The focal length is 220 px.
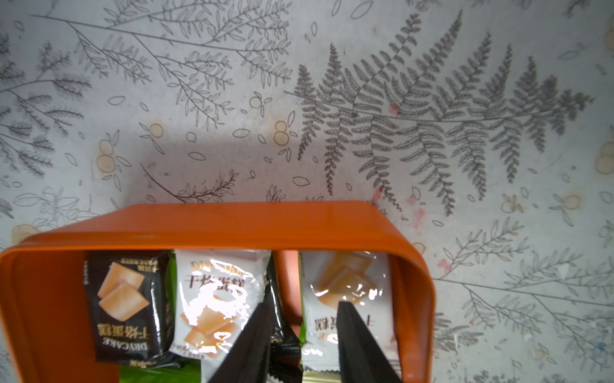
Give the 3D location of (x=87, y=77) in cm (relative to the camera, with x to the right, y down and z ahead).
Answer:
(-13.2, -6.5, 13.1)

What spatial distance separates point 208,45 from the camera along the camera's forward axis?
122mm

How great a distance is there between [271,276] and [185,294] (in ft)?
0.145

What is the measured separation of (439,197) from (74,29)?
0.234 m

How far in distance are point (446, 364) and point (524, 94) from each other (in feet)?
0.537

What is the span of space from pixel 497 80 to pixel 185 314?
0.663 feet

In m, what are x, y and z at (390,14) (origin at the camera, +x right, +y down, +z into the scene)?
(0.046, -0.087, 0.113)

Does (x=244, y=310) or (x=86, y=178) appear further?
(x=86, y=178)

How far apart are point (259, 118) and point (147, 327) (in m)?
0.126

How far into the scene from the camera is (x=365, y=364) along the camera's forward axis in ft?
0.200

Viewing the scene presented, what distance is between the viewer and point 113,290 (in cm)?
11.7

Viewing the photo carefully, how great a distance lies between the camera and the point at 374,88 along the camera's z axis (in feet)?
0.393

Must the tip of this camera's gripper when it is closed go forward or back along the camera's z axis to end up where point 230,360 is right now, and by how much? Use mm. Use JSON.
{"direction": "back", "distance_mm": 33}

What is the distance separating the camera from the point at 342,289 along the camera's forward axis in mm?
105

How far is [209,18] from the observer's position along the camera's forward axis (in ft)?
0.393

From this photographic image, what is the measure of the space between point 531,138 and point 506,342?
4.82 inches

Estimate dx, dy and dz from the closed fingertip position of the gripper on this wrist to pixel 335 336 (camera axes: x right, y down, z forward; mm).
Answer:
(16, 20, 17)

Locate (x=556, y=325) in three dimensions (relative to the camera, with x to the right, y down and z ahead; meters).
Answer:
(0.160, 0.079, 0.136)

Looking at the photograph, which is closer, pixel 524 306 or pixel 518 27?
pixel 518 27

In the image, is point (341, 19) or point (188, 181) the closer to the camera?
point (341, 19)

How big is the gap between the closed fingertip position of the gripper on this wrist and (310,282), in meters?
0.014

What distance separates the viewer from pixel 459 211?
12.8 centimetres

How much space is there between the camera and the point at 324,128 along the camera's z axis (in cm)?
12.6

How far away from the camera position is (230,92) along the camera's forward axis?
126mm

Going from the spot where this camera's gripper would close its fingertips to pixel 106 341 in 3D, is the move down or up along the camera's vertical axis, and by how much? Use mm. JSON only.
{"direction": "down", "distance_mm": 30}
